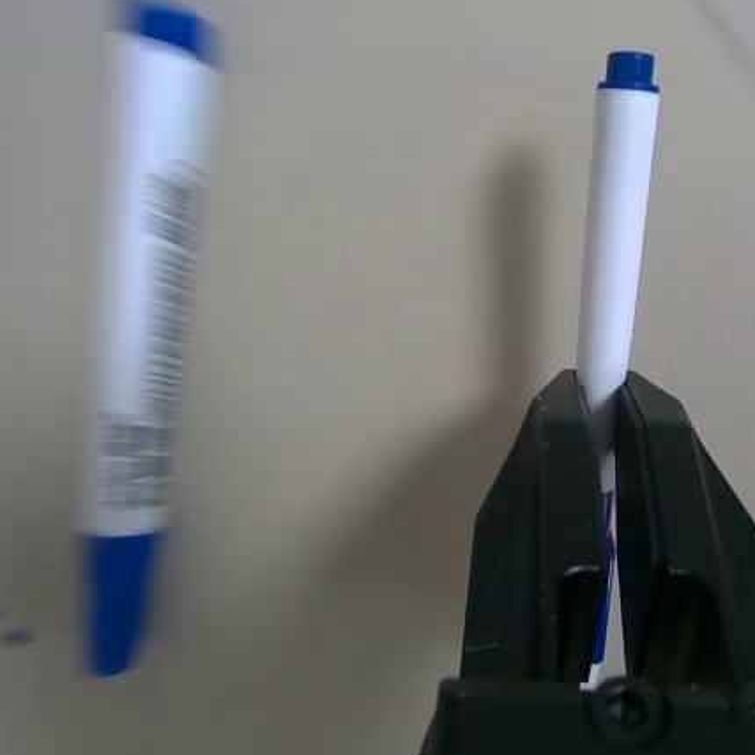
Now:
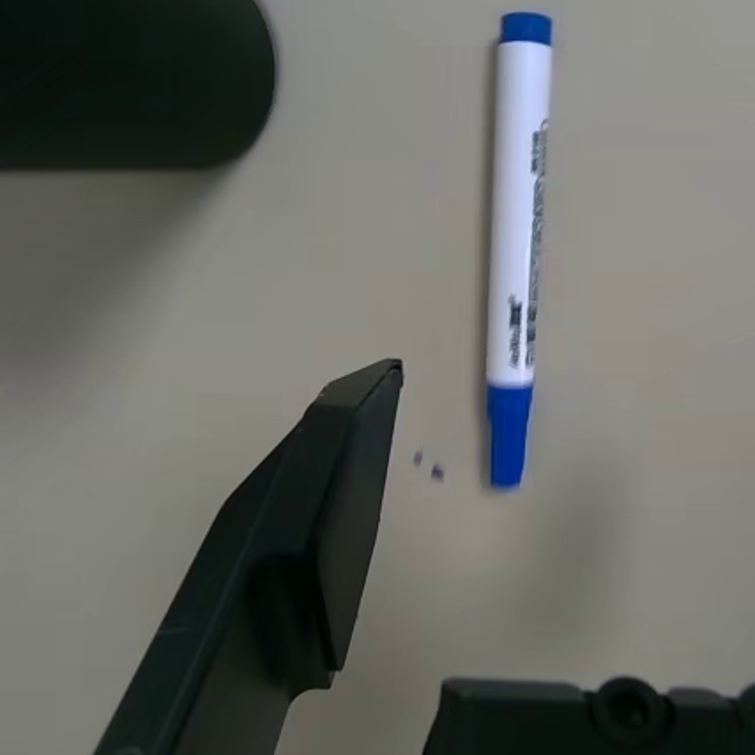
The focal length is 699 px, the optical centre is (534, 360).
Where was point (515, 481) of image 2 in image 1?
[124, 667]
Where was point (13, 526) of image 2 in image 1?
out of view
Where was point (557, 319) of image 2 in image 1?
[204, 440]
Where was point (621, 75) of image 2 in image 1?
[310, 112]
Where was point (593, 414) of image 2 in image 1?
[251, 571]
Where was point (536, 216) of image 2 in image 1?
[163, 301]
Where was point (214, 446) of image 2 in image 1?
out of view
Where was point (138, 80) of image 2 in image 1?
out of view
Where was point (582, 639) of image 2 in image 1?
out of view
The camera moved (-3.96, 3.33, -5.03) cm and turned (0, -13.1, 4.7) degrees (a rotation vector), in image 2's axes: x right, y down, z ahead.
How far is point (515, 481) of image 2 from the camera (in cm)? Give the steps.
Same point in image 1: (124, 667)
Lens distortion: small
Without the rotation = (124, 667) rotated by (0, 13.1, -4.7) degrees = (339, 662)
Disparity in y = 662 - 481 = 181 px
Pixels from centre = 662 - 360 = 302 px
Depth = (focal length · move down - pixels from centre · move ahead) / disparity = (699 · 3.33 - 302 · (-5.03)) / 181 = (2327.67 - (-1519.06)) / 181 = 3846.73 / 181 = 21.3 cm
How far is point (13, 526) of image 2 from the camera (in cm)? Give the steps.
Same point in image 1: out of view, so can't triangulate
Depth ≈ 25.0 cm
